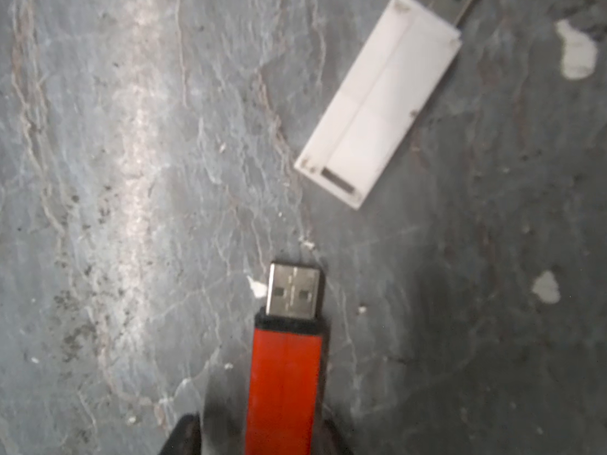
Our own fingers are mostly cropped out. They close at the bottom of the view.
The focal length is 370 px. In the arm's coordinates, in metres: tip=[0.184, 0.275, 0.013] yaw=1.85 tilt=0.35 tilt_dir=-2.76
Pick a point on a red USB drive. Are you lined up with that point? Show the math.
Red USB drive: at (282, 402)
Going straight down, the gripper lands at: (263, 434)
Gap right in the image ≈ 0.005 m
Gap up in the image ≈ 0.010 m
Image right, in the arm's axes = (cos(yaw), sin(yaw)) = (cos(1.85), sin(1.85)) = (-0.276, 0.961)
Image up, in the arm's axes = (-sin(yaw), cos(yaw)) = (-0.961, -0.276)
Move = gap right × image right + gap up × image up = 0.005 × (-0.276, 0.961) + 0.010 × (-0.961, -0.276) = (-0.011, 0.002) m
Target = tip + move = (0.184, 0.275) + (-0.011, 0.002) = (0.173, 0.277) m
Distance to move = √((-0.011)² + 0.002²) = 0.011 m
Lined up (within 0.02 m)? 0.011 < 0.02, so yes
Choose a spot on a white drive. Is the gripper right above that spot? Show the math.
White drive: at (379, 104)
Going straight down, the gripper lands at: (263, 434)
Gap right in the image ≈ 0.025 m
Gap up in the image ≈ 0.077 m
Image right, in the arm's axes = (cos(yaw), sin(yaw)) = (cos(1.85), sin(1.85)) = (-0.276, 0.961)
Image up, in the arm's axes = (-sin(yaw), cos(yaw)) = (-0.961, -0.276)
Move = gap right × image right + gap up × image up = 0.025 × (-0.276, 0.961) + 0.077 × (-0.961, -0.276) = (-0.081, 0.003) m
Target = tip + move = (0.184, 0.275) + (-0.081, 0.003) = (0.103, 0.278) m
Distance to move = √((-0.081)² + 0.003²) = 0.081 m
Lined up (within 0.02 m)? 0.081 ≥ 0.02, so no
